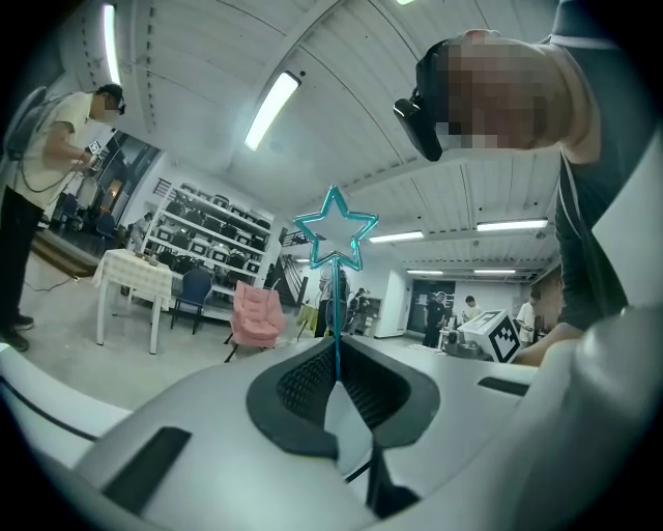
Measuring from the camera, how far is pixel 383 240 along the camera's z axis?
3.407m

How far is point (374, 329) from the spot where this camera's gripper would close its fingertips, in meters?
4.942

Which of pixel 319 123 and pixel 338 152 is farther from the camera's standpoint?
pixel 338 152

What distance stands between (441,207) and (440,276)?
308.4cm

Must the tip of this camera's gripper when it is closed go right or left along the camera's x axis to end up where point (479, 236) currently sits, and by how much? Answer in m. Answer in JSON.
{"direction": "right", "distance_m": 3.020}

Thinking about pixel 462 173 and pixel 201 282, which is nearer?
pixel 462 173

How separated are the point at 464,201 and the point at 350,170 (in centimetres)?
198.8

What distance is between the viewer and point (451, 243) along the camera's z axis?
11.275 feet

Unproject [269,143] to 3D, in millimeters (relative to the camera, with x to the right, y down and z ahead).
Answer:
(-803, -1498, 1602)

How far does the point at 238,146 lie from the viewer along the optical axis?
2.044 meters

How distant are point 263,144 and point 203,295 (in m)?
2.464

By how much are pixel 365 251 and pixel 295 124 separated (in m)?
4.133

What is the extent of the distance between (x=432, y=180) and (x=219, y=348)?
3.690 m

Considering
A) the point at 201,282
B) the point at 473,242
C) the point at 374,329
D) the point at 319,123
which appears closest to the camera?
the point at 319,123

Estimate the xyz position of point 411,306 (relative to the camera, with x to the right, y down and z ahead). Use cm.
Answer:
(270.7, 151.3, 503.4)

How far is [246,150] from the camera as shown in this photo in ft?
7.015

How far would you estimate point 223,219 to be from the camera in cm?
258.6

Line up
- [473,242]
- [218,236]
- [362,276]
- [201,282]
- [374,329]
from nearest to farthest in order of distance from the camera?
[201,282] → [218,236] → [473,242] → [374,329] → [362,276]

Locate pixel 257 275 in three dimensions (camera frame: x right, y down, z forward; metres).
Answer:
(-1.413, 0.226, 2.716)

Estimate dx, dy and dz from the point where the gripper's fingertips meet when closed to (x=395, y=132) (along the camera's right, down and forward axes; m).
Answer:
(0.718, -1.611, 1.362)

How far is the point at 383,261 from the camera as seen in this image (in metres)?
4.785

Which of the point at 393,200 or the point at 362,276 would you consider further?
the point at 362,276

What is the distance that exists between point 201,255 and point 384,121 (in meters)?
3.114

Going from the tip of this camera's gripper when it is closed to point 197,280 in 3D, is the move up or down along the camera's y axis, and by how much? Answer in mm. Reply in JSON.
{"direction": "down", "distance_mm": 200}

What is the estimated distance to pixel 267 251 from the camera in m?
3.015

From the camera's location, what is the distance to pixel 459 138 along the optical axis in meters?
1.215

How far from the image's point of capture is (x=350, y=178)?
2.458 meters
